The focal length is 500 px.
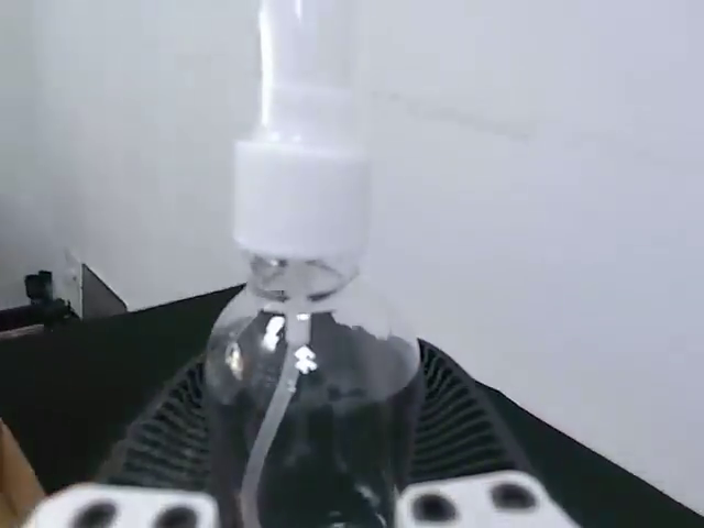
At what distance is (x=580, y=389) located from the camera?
41.0cm

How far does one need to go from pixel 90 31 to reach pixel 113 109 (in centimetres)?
13.5

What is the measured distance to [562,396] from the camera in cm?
42.0

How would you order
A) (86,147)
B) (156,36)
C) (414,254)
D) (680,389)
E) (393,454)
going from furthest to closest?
(86,147)
(156,36)
(414,254)
(680,389)
(393,454)

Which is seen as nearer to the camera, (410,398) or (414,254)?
(410,398)

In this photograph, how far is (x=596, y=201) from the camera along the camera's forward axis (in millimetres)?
368

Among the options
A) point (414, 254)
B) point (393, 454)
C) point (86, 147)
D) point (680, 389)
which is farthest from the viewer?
point (86, 147)

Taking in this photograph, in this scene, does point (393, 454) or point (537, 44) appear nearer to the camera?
point (393, 454)

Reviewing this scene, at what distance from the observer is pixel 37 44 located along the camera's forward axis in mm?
1024

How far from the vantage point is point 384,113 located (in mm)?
482

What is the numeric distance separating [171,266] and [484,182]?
63.5 centimetres

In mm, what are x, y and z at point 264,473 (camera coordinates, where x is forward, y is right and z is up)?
(92, -15, -40)

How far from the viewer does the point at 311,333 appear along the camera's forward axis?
9.2 cm

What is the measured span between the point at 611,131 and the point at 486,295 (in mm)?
170

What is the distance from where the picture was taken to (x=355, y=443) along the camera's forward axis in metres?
0.093

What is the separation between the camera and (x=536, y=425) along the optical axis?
1.358 ft

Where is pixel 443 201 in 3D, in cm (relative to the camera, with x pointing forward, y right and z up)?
(45.9, 9.0, 5.2)

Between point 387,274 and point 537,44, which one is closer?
point 537,44

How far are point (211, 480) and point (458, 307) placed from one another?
1.332ft

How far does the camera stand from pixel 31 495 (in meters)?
0.236

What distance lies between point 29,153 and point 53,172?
0.131m

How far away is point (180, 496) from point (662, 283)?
1.217ft

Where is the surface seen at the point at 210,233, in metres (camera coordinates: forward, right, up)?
(0.767, -0.207, 0.038)
